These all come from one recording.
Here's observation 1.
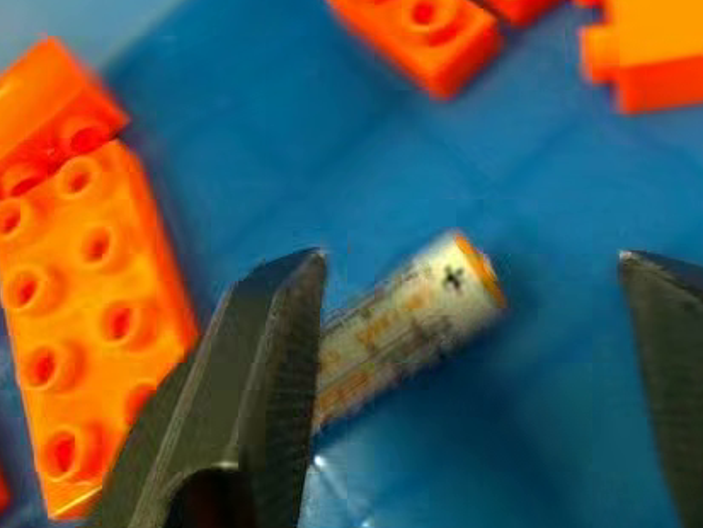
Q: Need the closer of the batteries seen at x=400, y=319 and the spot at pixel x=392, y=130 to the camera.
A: the batteries seen at x=400, y=319
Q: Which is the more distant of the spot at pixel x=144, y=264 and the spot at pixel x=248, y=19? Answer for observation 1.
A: the spot at pixel x=248, y=19
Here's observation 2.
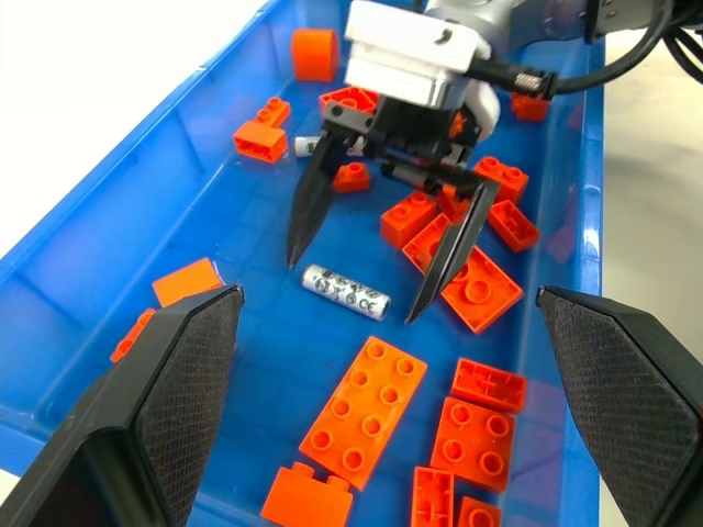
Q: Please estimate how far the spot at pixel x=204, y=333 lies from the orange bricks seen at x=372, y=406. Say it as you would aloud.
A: one hundred sixteen millimetres
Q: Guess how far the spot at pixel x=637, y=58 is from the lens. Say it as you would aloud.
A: one hundred forty-three millimetres
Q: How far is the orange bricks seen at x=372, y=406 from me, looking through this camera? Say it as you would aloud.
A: one hundred seventy-nine millimetres
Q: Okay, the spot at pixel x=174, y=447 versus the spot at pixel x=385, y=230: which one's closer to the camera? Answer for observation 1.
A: the spot at pixel x=174, y=447
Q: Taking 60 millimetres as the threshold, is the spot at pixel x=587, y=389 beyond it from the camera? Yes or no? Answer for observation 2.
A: yes
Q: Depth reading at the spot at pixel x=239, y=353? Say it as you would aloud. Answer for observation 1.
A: seventy-two millimetres
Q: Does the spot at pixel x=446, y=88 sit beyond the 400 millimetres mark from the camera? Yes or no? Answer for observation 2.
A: no
